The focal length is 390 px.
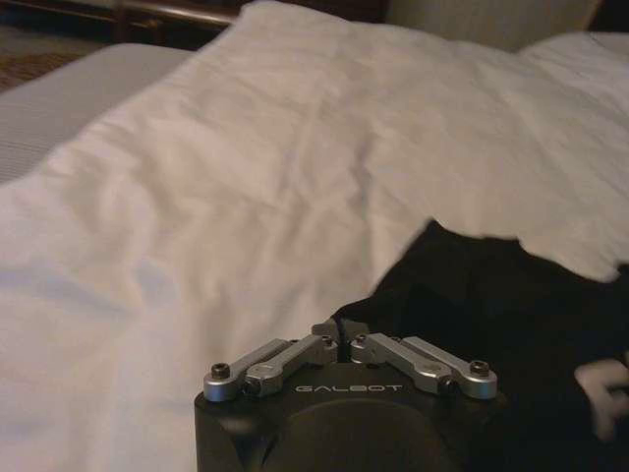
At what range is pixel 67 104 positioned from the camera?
3.048 ft

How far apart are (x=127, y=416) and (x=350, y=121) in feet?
1.609

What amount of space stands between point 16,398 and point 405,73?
871 mm

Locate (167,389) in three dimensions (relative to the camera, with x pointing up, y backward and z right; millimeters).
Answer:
(-91, -238, -92)

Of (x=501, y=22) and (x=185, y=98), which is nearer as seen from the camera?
(x=185, y=98)

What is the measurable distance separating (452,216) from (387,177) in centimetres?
9.5

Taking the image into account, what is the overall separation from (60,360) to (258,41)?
2.893 feet

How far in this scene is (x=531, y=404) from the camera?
0.857ft

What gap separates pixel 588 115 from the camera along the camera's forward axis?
76.3cm

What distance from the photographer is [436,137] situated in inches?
23.75

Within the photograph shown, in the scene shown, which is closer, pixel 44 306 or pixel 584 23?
pixel 44 306

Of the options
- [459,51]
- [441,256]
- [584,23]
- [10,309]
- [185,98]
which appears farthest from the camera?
[584,23]

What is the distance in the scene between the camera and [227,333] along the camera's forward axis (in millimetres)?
268

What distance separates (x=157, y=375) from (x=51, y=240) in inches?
6.66

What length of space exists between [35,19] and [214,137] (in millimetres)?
3653

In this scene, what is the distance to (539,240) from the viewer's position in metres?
0.445

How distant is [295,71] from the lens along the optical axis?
75.7 centimetres

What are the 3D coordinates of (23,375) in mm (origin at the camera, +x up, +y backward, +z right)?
(-84, -242, -185)

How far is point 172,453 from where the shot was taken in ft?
0.693

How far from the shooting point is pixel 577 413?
26.1 centimetres

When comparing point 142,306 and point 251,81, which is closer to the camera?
point 142,306

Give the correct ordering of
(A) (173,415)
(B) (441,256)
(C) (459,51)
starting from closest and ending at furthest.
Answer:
(A) (173,415)
(B) (441,256)
(C) (459,51)

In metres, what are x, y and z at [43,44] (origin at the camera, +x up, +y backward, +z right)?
(1.330, -2.588, -1.838)
